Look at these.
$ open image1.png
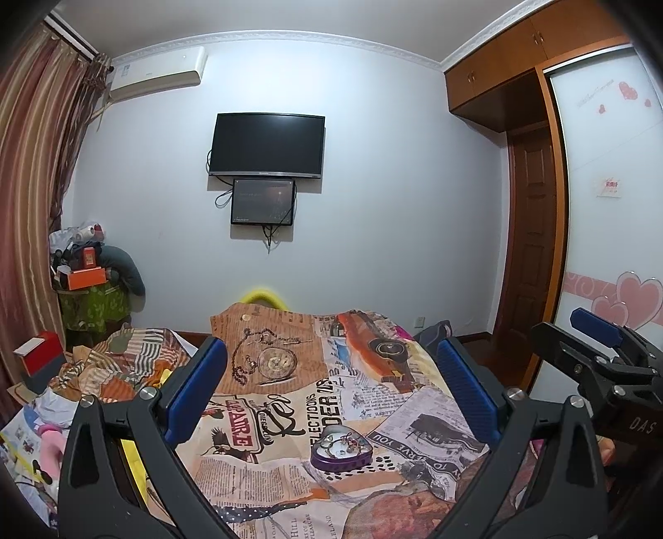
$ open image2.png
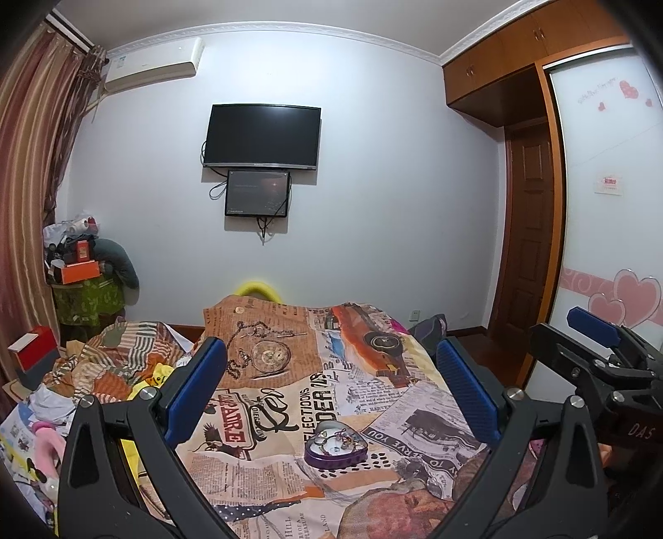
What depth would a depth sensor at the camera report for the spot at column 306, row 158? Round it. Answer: 5 feet
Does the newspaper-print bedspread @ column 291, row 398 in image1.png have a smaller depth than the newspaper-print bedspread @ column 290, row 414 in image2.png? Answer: no
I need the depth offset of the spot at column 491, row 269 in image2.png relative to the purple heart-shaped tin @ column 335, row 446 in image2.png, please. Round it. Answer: 6 feet
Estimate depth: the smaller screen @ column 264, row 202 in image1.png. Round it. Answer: 5 feet
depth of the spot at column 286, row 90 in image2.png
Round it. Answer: 5 feet
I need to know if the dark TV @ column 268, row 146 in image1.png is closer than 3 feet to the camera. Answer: no
